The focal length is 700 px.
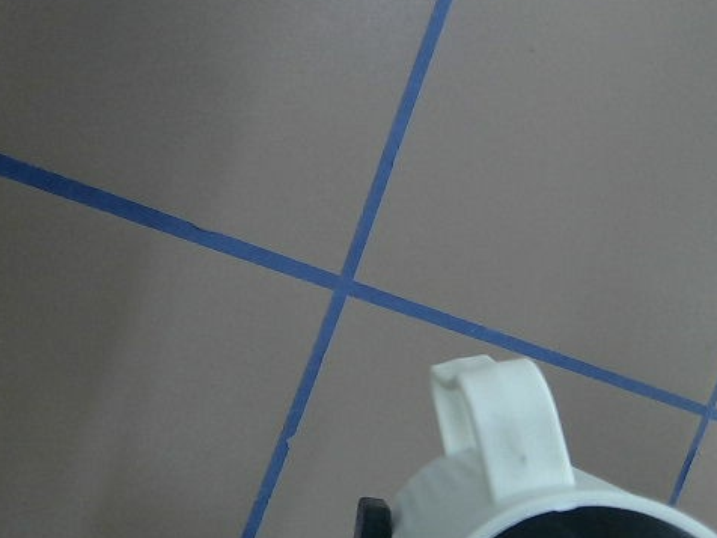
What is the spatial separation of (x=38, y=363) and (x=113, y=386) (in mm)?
40

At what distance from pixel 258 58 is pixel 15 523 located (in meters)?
0.281

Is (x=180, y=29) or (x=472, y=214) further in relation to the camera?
(x=472, y=214)

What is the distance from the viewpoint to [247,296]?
402mm

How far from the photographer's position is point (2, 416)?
352mm

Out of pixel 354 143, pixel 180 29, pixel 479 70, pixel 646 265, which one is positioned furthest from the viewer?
pixel 646 265

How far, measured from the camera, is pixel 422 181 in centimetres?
44.3

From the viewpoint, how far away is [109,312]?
1.207 ft

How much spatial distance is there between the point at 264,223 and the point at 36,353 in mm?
138

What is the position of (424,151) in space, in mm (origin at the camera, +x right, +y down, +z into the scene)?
(41, -73, 439)

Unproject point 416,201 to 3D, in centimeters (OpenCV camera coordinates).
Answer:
(3.6, -4.3, 44.3)

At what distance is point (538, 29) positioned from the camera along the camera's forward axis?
462 mm

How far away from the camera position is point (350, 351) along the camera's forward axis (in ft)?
1.446

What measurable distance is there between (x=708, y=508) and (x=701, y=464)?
5.3cm

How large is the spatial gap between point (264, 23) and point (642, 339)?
383 mm

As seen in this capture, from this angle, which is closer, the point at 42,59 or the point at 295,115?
the point at 42,59

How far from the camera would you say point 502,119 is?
0.462 meters

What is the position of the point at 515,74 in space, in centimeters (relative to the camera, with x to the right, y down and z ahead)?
(10.2, -12.5, 46.0)

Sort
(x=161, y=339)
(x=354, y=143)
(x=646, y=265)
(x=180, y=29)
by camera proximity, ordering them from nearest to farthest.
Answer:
(x=180, y=29) → (x=161, y=339) → (x=354, y=143) → (x=646, y=265)

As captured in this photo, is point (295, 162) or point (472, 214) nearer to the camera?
point (295, 162)

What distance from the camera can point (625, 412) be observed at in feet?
1.876

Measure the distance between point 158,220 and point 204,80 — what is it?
77mm

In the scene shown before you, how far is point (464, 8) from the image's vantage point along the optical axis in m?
0.434
